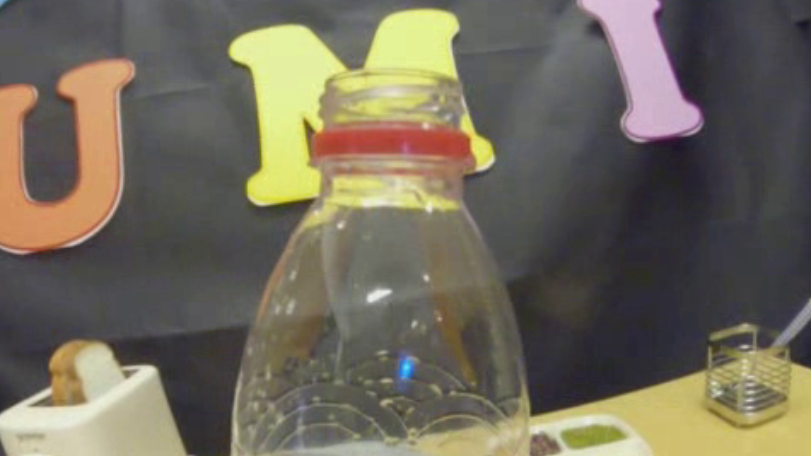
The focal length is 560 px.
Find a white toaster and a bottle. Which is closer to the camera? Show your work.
White toaster: at (98, 453), depth: about 43.2 cm
Bottle: at (378, 410), depth: about 8.8 cm
Comparison: 8.8 < 43.2
Closer: bottle
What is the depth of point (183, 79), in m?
0.737
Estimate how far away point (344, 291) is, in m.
0.093
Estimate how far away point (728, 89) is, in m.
0.782
